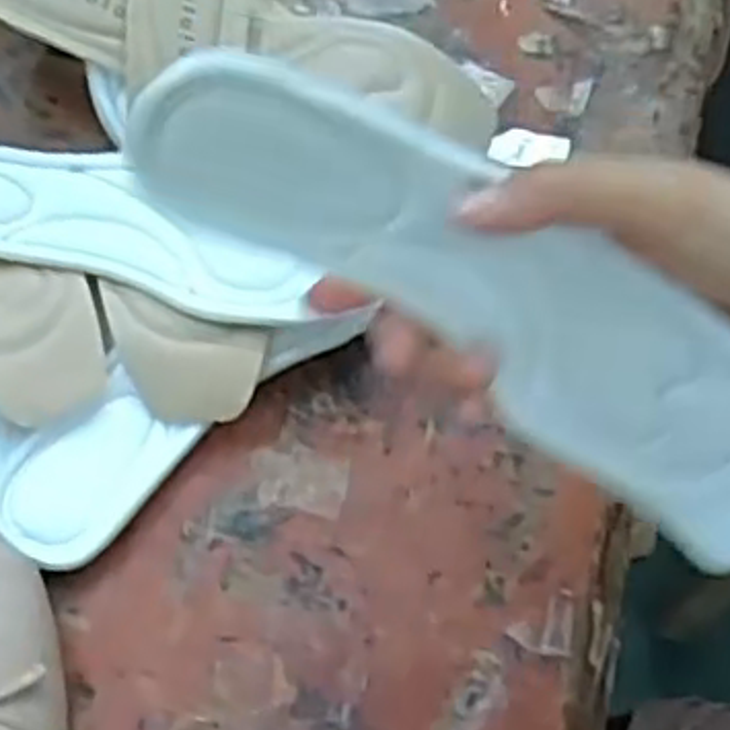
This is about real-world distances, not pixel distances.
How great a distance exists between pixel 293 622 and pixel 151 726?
0.07 m

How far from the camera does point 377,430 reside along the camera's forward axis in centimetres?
48.0

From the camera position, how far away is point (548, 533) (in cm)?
46.4

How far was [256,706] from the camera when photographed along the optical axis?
419 mm

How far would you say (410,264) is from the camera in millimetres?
352

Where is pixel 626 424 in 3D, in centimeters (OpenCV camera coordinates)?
(8.1, 2.0, 38.6)

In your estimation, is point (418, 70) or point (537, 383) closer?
point (537, 383)

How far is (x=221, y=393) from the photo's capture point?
458 millimetres

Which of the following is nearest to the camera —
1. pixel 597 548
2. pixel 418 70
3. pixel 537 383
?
pixel 537 383

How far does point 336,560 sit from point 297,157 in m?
0.18

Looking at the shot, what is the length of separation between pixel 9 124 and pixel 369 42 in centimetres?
16.9

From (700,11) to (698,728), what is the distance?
0.34m

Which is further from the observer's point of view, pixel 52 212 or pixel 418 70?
pixel 418 70

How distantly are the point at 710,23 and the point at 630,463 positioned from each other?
31.6 cm

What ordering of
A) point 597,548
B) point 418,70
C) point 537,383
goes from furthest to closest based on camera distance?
1. point 418,70
2. point 597,548
3. point 537,383

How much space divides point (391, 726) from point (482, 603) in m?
0.06

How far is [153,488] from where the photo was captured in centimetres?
44.8

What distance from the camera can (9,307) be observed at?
0.46 meters

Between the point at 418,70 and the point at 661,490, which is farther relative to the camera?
the point at 418,70

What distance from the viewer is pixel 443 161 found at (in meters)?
0.34

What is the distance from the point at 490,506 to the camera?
467 millimetres

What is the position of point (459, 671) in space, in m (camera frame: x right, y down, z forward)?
(0.034, 0.113, 0.435)

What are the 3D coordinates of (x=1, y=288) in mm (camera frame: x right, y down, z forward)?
(-147, -31, 464)
